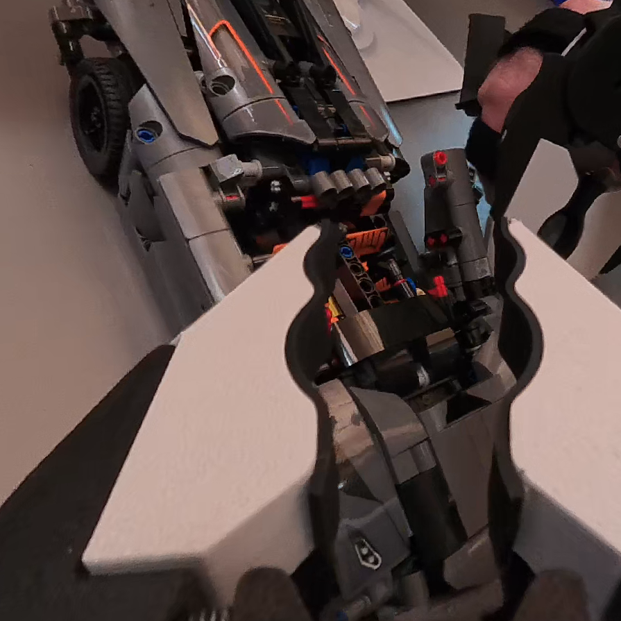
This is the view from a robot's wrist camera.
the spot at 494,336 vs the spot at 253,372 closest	The spot at 253,372.
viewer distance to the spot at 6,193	8.8 inches.
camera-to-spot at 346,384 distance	7.1 inches.
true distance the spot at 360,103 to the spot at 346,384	4.4 inches.
